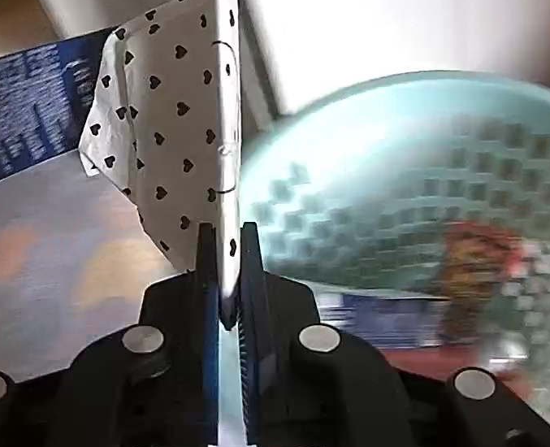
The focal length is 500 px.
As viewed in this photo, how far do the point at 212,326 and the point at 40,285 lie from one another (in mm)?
214

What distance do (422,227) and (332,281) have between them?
0.291 ft

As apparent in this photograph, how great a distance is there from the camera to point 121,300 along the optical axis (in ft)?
0.818

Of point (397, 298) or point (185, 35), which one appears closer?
point (185, 35)

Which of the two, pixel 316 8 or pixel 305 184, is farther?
pixel 316 8

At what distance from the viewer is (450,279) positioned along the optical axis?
0.372m

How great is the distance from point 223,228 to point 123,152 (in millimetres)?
49

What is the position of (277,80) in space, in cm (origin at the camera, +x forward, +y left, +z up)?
(58.5, -0.4, 17.1)

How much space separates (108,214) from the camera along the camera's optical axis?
0.285m

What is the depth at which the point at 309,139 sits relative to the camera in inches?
12.65

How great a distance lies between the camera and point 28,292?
0.263 m

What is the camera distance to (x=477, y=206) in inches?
14.87

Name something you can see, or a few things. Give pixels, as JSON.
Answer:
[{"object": "white heart-print paper bag", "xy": [181, 114]}]

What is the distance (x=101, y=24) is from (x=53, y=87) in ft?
3.193

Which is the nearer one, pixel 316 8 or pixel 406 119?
pixel 406 119

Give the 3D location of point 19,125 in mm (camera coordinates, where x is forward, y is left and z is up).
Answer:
(152, 87, 31)

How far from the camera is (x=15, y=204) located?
0.307 meters

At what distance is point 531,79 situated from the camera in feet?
3.189
